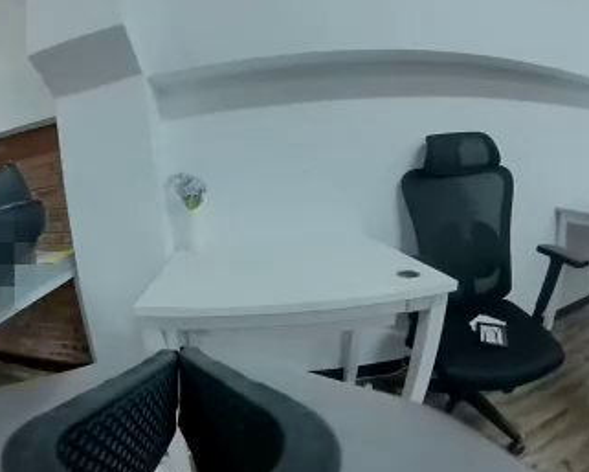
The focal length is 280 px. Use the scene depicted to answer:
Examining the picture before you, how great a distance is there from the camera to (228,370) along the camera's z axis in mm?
91

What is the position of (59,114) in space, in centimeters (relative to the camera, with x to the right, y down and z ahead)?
(-88.6, -48.7, 75.4)

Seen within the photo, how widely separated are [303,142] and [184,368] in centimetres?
114.9

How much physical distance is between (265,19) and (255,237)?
2.861 feet

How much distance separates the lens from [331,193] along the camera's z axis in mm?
1218

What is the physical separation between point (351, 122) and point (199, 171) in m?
0.682

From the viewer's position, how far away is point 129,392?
2.72 inches

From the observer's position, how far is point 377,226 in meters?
1.287

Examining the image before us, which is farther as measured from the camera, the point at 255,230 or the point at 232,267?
the point at 255,230

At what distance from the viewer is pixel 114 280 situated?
0.928 m

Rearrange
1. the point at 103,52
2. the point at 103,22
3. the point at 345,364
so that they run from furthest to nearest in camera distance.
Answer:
1. the point at 345,364
2. the point at 103,52
3. the point at 103,22

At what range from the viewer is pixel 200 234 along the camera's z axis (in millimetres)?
1065

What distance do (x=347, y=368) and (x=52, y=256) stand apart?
1535 mm

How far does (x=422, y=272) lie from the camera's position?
31.77 inches

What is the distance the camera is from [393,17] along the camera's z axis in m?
0.976

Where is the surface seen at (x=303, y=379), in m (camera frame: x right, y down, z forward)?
(0.005, 0.047, 0.092)
